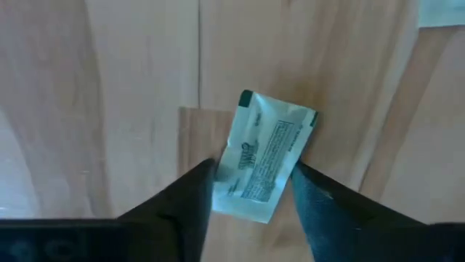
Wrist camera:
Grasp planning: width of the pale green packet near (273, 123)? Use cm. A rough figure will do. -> approx. 3 centimeters
